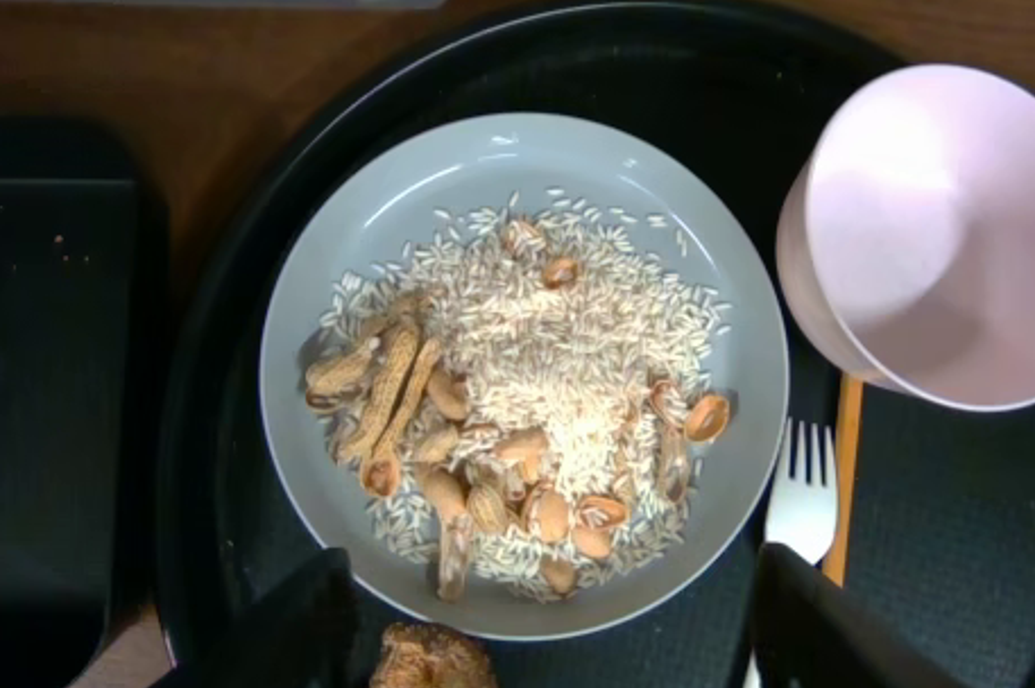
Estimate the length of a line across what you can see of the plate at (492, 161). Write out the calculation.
Real span ≈ 18.7 cm
Edge pixels: (338, 189), (709, 560)
Span in the image = √((709 - 338)² + (560 - 189)²) = 525 px
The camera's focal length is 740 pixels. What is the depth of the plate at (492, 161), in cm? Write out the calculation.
Distance from the camera = focal length × real span / span in the image = 740 × 18.7 / 525 = 26.4 cm
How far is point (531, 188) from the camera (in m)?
0.29
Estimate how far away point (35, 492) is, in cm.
26.1
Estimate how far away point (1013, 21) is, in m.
0.32
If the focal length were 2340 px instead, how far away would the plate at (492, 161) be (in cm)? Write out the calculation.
Distance from the camera = focal length × real span / span in the image = 2340 × 18.7 / 525 = 83.3 cm
